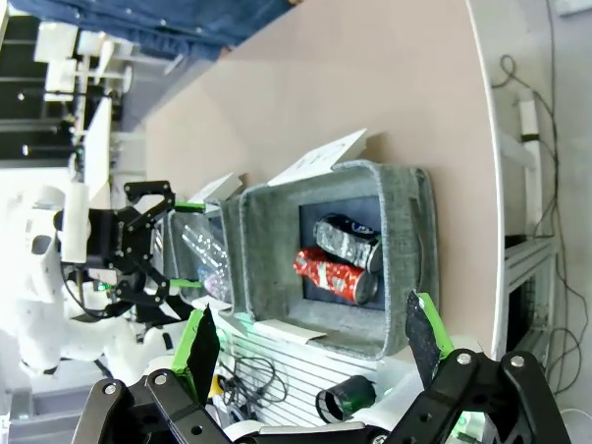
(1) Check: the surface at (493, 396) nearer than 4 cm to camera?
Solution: No.
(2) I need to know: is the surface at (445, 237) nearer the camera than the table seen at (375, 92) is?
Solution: Yes.
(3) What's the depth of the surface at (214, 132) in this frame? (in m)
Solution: The surface at (214, 132) sits about 0.885 m away.
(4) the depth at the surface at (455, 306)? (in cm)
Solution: Roughly 37.0 cm.
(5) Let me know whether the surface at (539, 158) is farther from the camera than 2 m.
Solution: No.
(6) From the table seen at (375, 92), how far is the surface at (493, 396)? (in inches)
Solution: Approximately 17.6 in.
